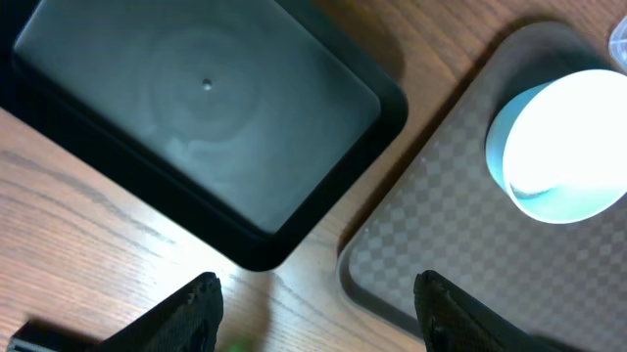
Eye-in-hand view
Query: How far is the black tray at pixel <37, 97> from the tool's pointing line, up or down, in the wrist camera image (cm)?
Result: That's 2.0 centimetres up, gripper frame.
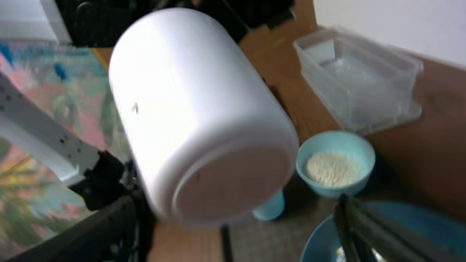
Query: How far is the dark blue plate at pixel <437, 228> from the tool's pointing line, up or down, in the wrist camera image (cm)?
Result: That's 14.2 centimetres down, gripper frame.
